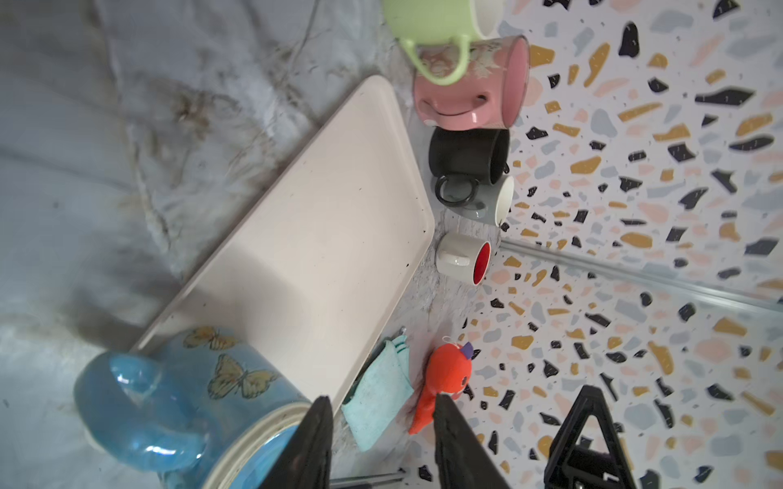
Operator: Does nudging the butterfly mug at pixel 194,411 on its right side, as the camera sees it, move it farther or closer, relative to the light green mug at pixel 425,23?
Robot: farther
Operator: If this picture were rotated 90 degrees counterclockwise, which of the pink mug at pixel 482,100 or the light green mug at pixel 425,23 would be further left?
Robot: the light green mug
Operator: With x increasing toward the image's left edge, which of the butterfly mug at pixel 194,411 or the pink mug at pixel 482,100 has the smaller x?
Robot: the pink mug
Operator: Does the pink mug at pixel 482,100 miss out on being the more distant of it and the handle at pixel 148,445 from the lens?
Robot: no
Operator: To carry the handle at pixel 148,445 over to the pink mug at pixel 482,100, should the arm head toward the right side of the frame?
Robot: yes
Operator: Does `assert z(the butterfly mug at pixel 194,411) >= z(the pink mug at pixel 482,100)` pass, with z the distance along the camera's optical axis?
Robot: no
